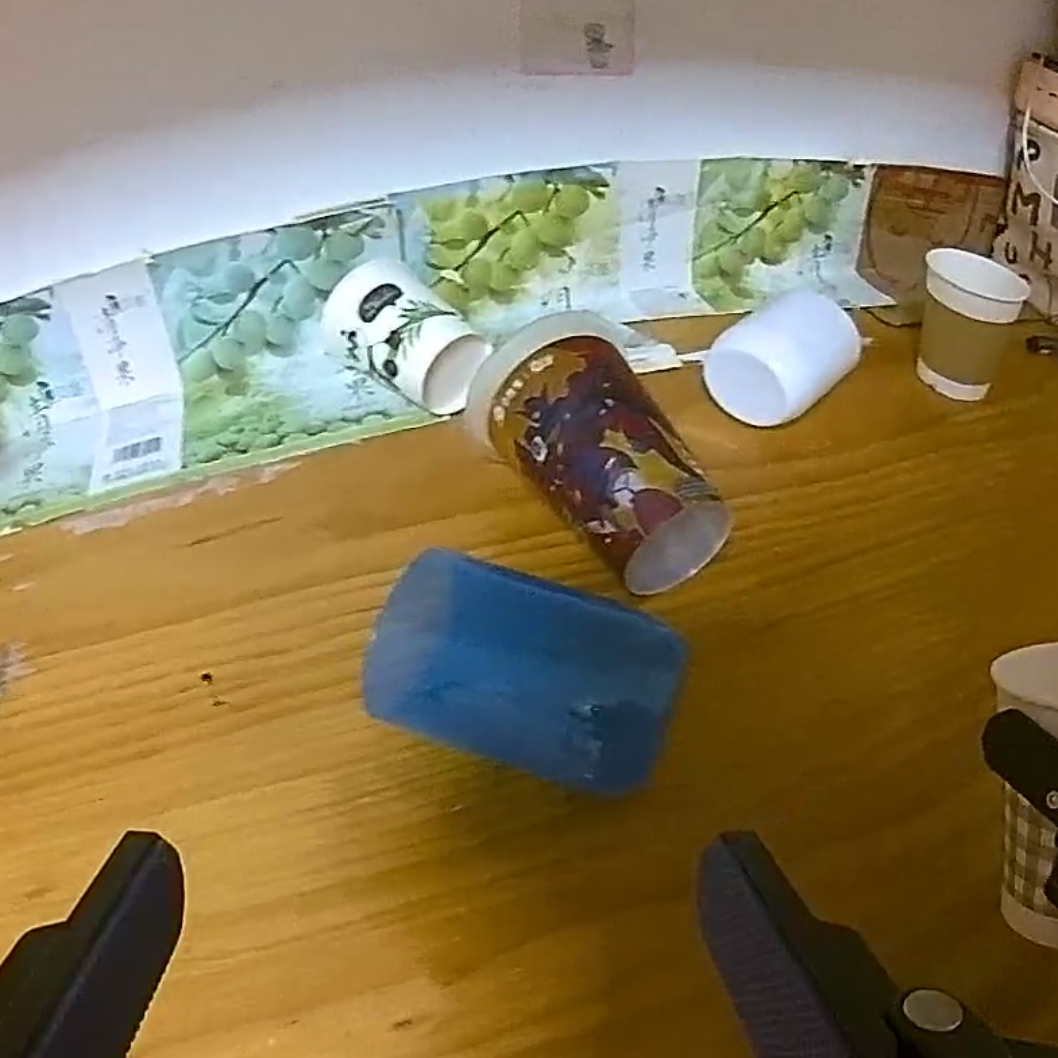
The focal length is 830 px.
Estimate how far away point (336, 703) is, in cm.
33.2
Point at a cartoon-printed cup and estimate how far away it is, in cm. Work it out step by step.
Position in the image: (560, 404)
Endpoints: (506, 341), (715, 552)
Span in pixels = √((715 − 506)² + (552 − 341)²) = 297 px
Actual span ≈ 13.2 cm
Distance from the camera = focal length × actual span / span in pixels = 830 × 13.2 / 297 = 36.9 cm
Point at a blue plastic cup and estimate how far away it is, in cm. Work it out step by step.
Position in the image: (522, 671)
Endpoints: (377, 623), (669, 720)
Span in pixels = √((669 − 377)² + (720 − 623)²) = 308 px
Actual span ≈ 10.2 cm
Distance from the camera = focal length × actual span / span in pixels = 830 × 10.2 / 308 = 27.5 cm
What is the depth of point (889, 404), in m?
0.445
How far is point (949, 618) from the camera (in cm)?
32.9
